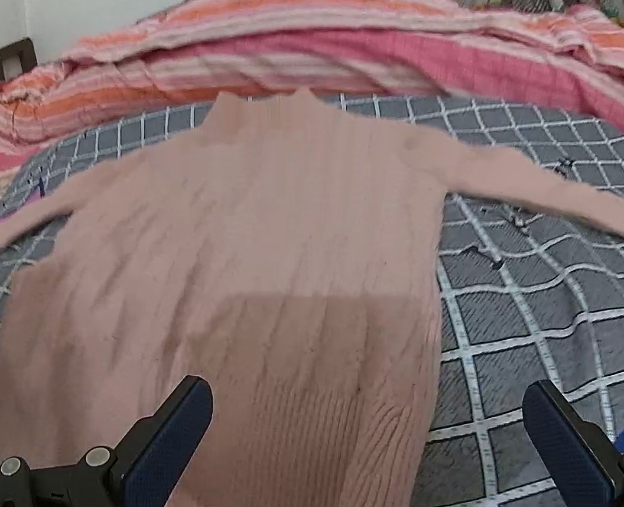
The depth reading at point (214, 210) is 30 centimeters.
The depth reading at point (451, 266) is 21 centimeters.
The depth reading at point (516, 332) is 17 centimeters.
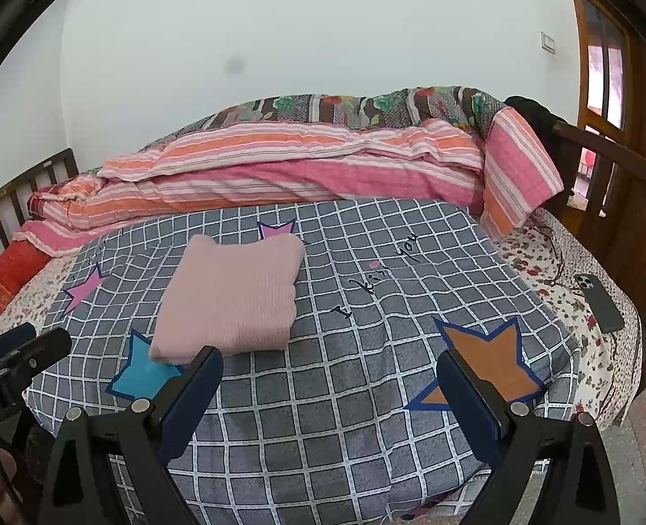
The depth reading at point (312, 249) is 50 centimeters.
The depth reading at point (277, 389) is 27 centimeters.
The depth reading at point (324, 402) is 26 centimeters.
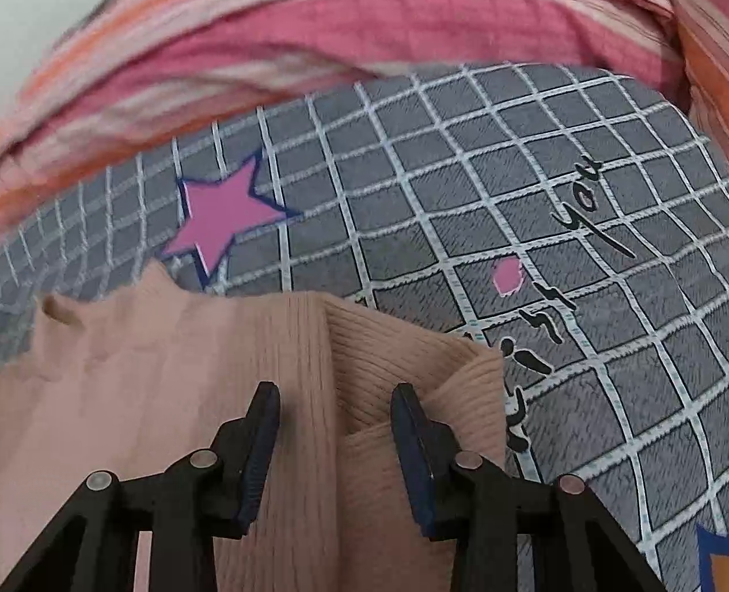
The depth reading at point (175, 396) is 13 centimeters.
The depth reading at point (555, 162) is 20 centimeters.
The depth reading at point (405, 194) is 21 centimeters.
